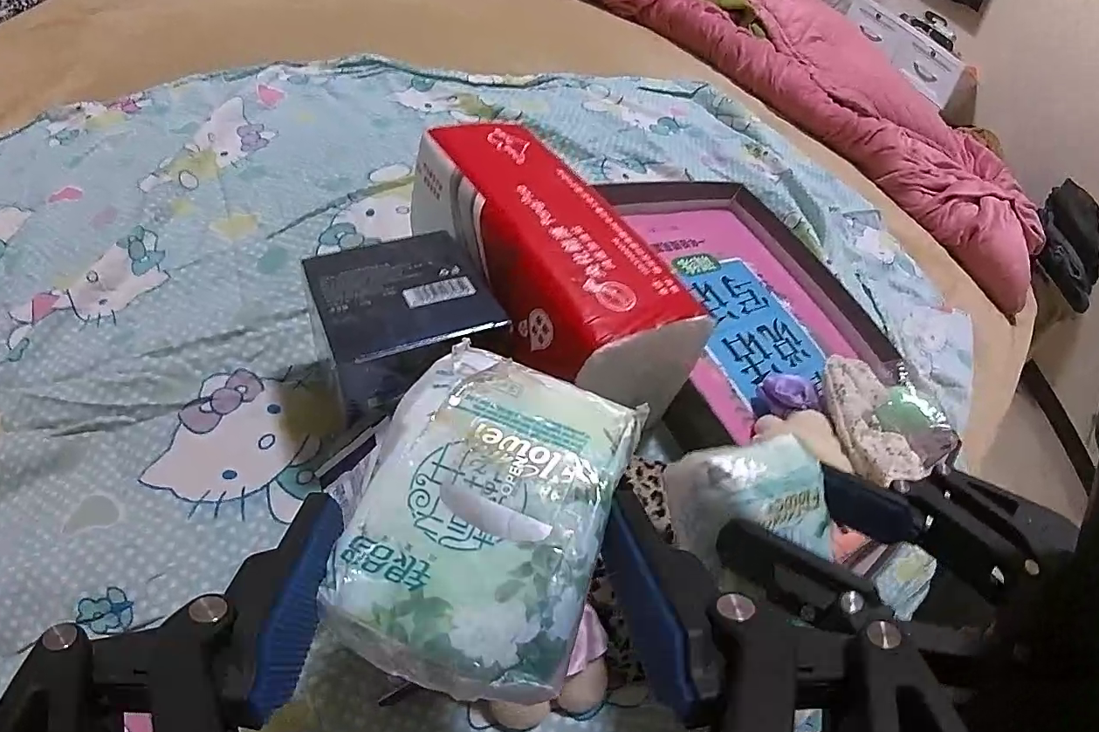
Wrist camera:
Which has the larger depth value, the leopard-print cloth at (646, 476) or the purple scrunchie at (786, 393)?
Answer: The purple scrunchie, it's more distant.
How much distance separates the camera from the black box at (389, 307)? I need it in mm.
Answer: Maybe 217 mm.
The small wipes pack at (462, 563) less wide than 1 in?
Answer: no
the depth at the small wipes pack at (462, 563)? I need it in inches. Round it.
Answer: The small wipes pack at (462, 563) sits about 4 in away.
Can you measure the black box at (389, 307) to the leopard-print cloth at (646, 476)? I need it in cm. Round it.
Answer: I'd say 13 cm.
